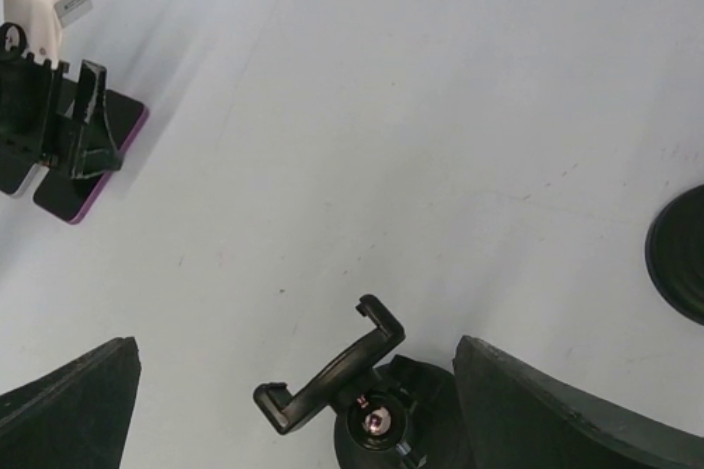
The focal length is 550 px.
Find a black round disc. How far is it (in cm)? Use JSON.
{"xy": [694, 242], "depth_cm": 38.0}
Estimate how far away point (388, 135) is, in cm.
48.9
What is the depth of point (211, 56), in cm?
57.4
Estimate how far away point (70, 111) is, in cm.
48.2
